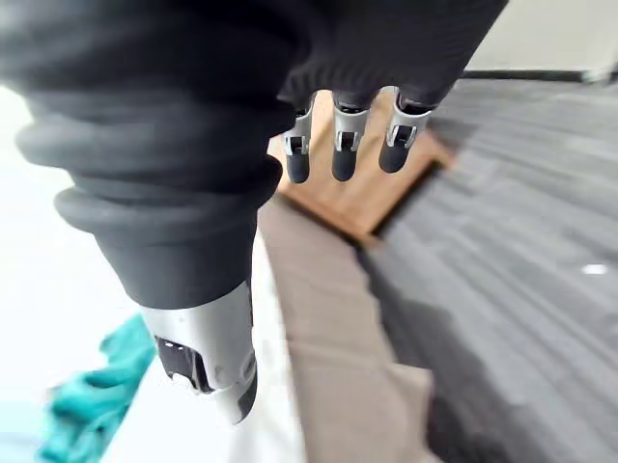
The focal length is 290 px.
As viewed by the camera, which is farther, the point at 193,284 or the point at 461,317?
the point at 461,317

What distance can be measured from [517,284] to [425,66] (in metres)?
0.700

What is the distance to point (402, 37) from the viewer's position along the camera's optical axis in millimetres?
68

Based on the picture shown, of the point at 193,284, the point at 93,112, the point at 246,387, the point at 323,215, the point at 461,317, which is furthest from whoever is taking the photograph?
the point at 323,215

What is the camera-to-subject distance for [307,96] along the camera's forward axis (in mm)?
88

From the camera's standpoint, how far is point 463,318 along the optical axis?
677mm

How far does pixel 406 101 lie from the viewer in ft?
0.410

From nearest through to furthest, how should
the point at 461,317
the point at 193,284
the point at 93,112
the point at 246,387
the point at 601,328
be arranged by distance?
the point at 93,112, the point at 193,284, the point at 246,387, the point at 601,328, the point at 461,317

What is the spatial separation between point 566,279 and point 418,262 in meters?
0.349

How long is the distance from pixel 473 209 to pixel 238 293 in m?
0.902

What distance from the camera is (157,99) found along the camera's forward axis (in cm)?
4.6

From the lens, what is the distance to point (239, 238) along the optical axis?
72 mm

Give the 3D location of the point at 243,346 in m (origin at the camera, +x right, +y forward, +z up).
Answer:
(-0.017, 0.088, -0.031)

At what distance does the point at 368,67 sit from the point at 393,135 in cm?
8.7

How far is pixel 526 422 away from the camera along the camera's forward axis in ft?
1.623

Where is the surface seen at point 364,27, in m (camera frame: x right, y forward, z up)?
(0.013, 0.062, 0.045)

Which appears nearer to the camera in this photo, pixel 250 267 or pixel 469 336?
pixel 250 267

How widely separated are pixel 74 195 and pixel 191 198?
0.023m

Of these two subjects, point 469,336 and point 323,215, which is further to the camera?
point 323,215

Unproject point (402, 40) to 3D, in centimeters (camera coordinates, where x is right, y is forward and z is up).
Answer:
(2.4, 6.9, 4.8)

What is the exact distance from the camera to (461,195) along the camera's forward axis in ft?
2.868

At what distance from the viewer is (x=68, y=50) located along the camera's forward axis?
0.039 meters

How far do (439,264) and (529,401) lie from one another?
37.4cm
